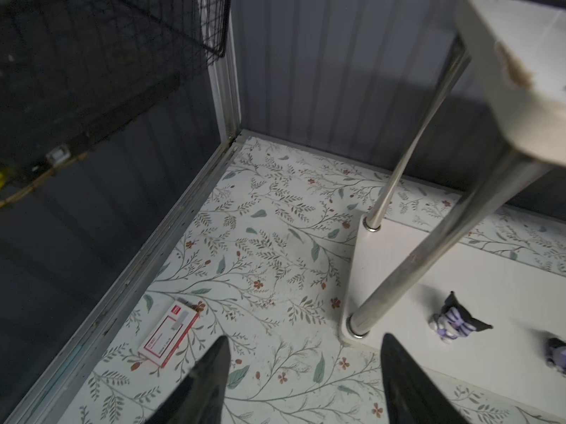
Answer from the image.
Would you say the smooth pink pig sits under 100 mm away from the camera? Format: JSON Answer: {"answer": null}
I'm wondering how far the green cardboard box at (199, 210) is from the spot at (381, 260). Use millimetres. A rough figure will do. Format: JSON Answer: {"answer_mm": null}
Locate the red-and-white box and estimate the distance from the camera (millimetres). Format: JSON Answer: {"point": [169, 337], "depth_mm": 335}
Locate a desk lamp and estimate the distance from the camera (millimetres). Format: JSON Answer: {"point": null, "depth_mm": null}
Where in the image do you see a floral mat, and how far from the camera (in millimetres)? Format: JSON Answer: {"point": [277, 256], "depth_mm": 421}
